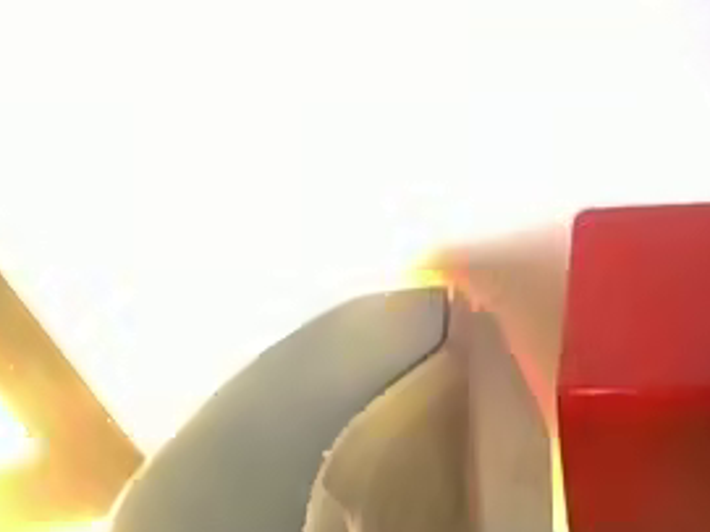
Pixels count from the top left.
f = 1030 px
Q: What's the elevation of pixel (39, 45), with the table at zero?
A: It's 0 millimeters up.
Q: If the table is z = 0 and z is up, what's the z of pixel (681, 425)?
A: Its height is 40 millimeters.
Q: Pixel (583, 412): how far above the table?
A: It's 40 millimeters up.
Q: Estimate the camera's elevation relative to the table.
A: It's 123 millimeters up.
